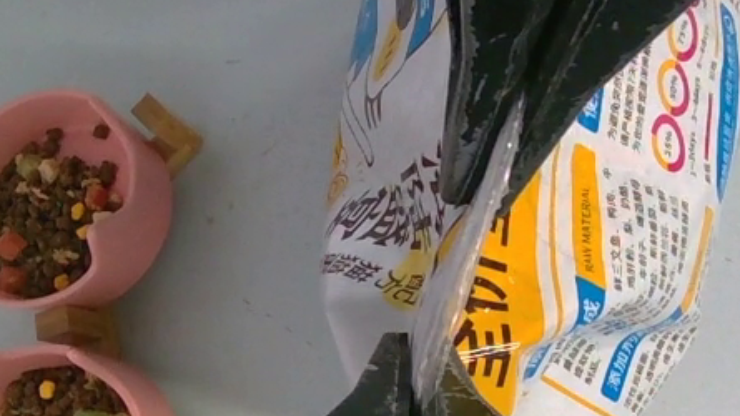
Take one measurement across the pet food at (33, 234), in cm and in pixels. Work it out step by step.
True size ≈ 8.5 cm
Edge pixels: (0, 286), (81, 160)
Size in the image = sqrt((81 - 0)^2 + (286 - 160)^2) = 150 px
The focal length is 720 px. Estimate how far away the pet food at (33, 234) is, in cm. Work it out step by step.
Depth = focal length * true size / size in the image = 720 * 8.5 / 150 = 40.8 cm
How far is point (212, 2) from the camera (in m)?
0.472
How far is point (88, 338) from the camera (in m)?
0.409
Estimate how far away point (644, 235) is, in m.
0.204
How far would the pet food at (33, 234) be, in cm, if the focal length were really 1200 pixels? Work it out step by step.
Depth = focal length * true size / size in the image = 1200 * 8.5 / 150 = 68.0 cm
